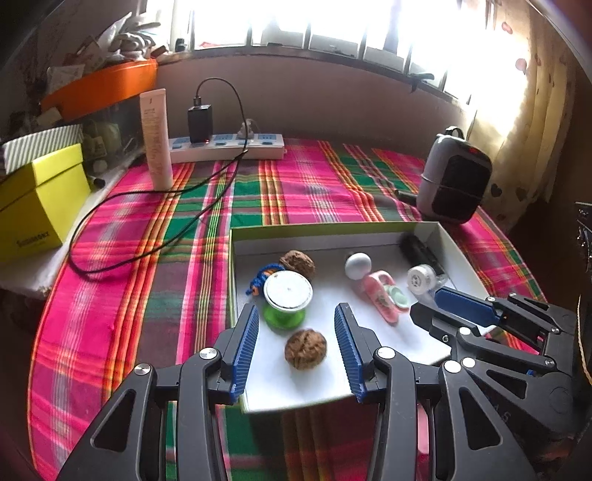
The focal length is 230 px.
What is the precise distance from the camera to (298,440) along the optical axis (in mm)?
113

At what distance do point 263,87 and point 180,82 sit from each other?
208 millimetres

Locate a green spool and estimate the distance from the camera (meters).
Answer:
(287, 298), 0.153 meters

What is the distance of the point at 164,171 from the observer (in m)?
0.265

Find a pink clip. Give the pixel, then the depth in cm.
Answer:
[383,298], 18.6 cm

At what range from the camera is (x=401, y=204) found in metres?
0.316

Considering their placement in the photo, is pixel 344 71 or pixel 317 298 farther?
pixel 344 71

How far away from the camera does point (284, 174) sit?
0.337 metres

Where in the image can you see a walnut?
(305,348)

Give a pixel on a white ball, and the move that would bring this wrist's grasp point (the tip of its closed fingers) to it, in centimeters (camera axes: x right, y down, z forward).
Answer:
(358,266), offset (5.6, -2.1, 6.7)

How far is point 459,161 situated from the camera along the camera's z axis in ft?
0.769

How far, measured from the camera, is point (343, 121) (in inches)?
20.06

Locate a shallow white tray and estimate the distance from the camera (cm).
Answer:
(426, 231), 24.8 cm

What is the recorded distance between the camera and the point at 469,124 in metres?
0.486

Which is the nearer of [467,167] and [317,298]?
[317,298]

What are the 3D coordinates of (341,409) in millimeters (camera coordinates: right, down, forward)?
(32, 112, 131)

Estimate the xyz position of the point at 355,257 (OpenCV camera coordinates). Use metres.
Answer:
(0.053, 0.006, 0.199)

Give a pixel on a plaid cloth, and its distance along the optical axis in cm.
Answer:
(148,278), 18.6 cm

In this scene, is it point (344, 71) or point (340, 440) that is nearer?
point (340, 440)

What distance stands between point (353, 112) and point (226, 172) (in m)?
0.382

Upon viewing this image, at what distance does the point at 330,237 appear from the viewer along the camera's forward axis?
0.222 metres

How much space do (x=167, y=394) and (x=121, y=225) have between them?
0.252 metres

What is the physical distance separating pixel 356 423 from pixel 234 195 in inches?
11.17
